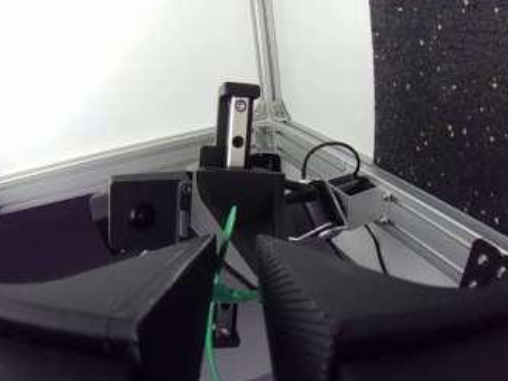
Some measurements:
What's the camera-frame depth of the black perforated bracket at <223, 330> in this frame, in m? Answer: 0.202
